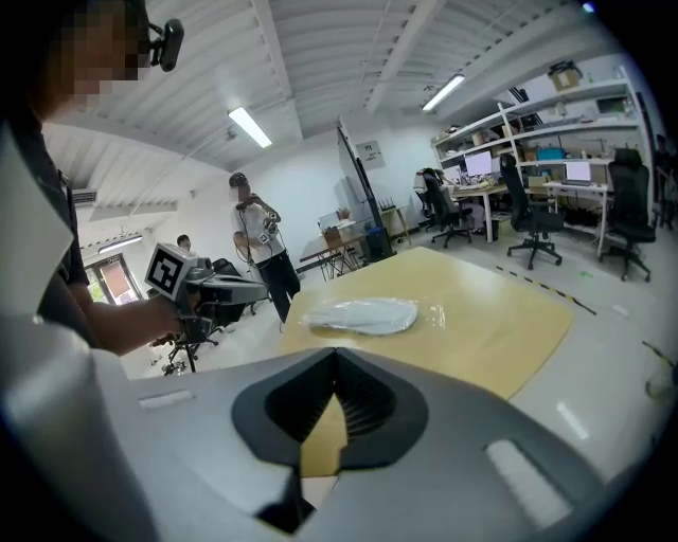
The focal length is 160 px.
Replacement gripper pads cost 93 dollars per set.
**Which is the far one, pixel (324, 339) or pixel (229, 148)? Tell me briefly.**
Pixel (229, 148) lies farther out.

**If I'm looking through this camera, how far away is pixel (440, 315)? Tell me briefly.**
Somewhere near 1 foot.

**Which has the lower depth value, pixel (407, 186) or the point @ (361, 315)? Tell me briefly.**
The point @ (361, 315) is the nearer one.

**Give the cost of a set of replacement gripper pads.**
93 dollars

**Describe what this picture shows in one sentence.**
A wide-angle view from a gripper shows a yellowish table with a white item in clear plastic on it, with people, desks, office chairs and shelves around a white-walled room.

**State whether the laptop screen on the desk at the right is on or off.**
On, brightly lit

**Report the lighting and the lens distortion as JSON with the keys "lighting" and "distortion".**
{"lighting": "bright indoor light with ceiling tube fixtures", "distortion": "strong fisheye curvature with dark corners"}

